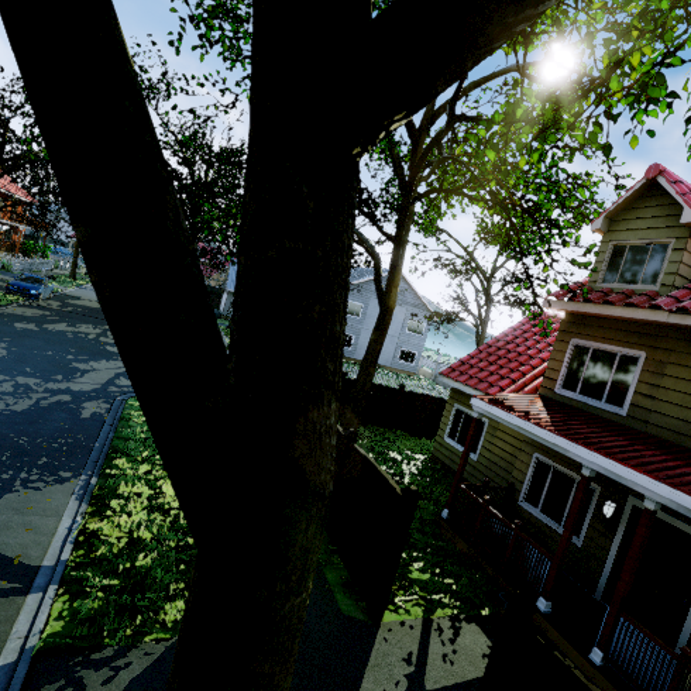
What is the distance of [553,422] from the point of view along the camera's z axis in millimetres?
8862

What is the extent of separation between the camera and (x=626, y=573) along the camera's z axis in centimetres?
653

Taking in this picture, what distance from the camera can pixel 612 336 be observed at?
383 inches

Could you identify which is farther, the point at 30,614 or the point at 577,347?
the point at 577,347

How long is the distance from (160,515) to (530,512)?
8.36 metres

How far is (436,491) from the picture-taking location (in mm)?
13057

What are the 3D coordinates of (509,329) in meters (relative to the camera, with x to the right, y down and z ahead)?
(6.36, -0.60, 16.82)

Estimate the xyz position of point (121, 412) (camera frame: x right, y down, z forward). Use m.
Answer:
(-6.63, 2.05, 14.12)

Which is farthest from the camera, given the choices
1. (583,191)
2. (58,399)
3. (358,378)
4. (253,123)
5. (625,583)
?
(358,378)

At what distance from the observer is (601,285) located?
10.3 meters

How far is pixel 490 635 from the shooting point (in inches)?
287

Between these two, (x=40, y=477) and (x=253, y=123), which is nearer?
(x=253, y=123)

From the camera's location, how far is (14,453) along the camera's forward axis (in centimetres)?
1008

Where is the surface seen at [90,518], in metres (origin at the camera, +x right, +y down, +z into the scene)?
(-4.52, 3.12, 8.42)

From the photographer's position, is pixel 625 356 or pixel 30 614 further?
pixel 625 356

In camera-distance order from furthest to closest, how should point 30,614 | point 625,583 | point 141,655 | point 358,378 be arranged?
point 358,378 → point 625,583 → point 30,614 → point 141,655

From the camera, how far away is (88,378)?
54.8 ft

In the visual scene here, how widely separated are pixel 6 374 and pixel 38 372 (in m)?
1.02

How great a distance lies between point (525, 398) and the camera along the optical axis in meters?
10.7

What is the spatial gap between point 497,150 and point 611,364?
6237 millimetres

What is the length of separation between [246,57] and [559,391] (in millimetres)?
13745

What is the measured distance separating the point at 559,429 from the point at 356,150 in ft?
26.5

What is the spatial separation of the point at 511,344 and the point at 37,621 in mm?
14256
